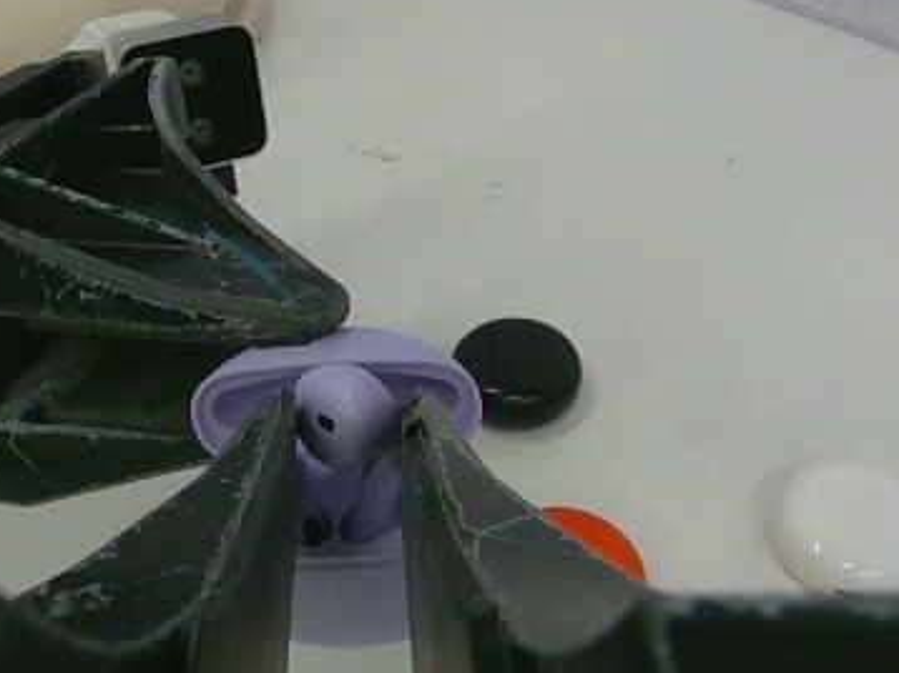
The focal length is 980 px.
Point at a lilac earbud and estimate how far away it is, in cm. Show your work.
Pixel: (347, 410)
Edges: (343, 366), (351, 463)
Apparent span = √((351 − 343)² + (463 − 366)²) = 97 px
Real span ≈ 1.5 cm
Depth = focal length × real span / apparent span = 980 × 1.5 / 97 = 15.2 cm
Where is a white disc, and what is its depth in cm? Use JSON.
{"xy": [850, 531], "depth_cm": 29.7}
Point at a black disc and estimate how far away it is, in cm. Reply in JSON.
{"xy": [526, 367], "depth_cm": 36.0}
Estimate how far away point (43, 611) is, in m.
0.068
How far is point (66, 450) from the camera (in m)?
0.186
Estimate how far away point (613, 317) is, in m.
0.400
